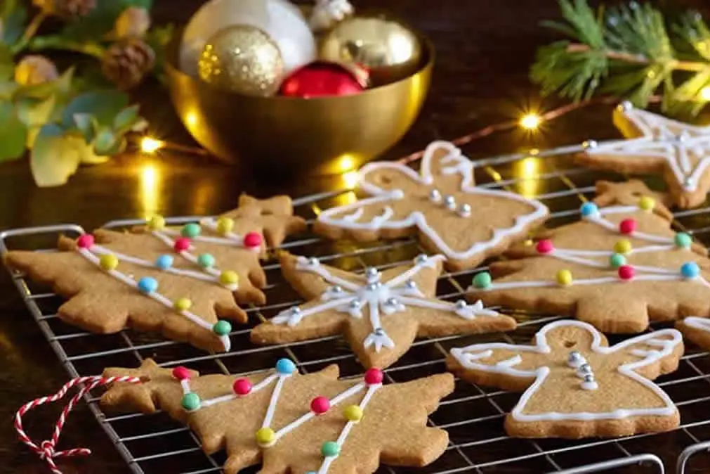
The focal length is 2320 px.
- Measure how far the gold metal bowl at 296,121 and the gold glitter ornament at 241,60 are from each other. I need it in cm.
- 3.5 centimeters
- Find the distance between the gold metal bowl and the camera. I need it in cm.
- 100.8 centimeters
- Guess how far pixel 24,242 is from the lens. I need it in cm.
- 98.9 centimeters
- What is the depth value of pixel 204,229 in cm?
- 97.9 centimeters
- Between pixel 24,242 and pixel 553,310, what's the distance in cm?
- 23.1 centimeters
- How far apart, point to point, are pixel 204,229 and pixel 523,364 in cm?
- 17.0 centimeters
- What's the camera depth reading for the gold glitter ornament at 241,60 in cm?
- 100.5 centimeters
